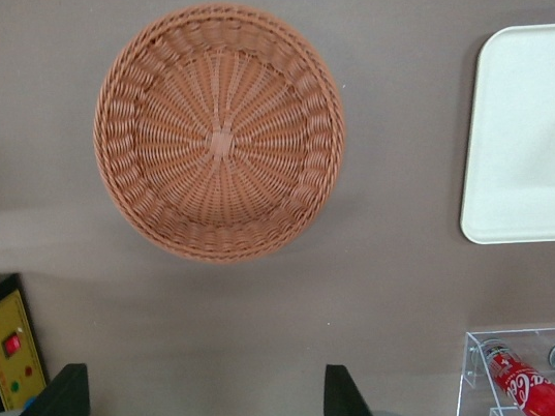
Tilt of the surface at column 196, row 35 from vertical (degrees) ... 34
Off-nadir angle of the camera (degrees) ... 13
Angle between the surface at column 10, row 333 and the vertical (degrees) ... 2
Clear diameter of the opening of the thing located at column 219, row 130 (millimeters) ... 275
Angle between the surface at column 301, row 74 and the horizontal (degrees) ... 53
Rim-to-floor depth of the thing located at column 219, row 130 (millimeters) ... 46
